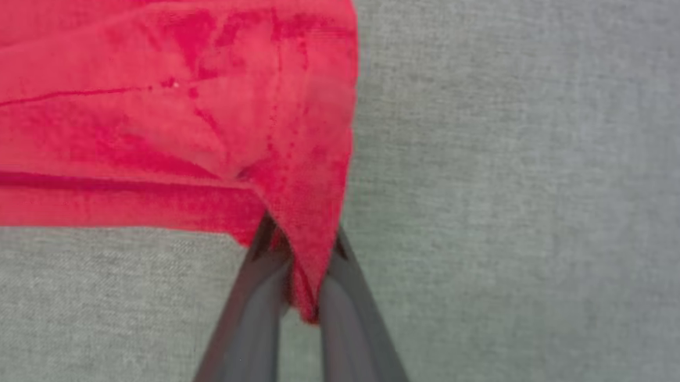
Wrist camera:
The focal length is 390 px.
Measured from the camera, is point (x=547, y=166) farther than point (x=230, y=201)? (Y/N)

Y

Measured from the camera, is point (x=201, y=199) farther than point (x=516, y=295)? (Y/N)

N

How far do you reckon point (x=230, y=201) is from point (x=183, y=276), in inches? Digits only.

1.3

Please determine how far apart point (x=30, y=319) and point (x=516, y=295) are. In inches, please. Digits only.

6.4

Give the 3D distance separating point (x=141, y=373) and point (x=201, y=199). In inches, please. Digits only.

2.6

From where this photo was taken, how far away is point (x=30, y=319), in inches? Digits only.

4.6

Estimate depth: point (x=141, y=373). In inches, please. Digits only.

4.8

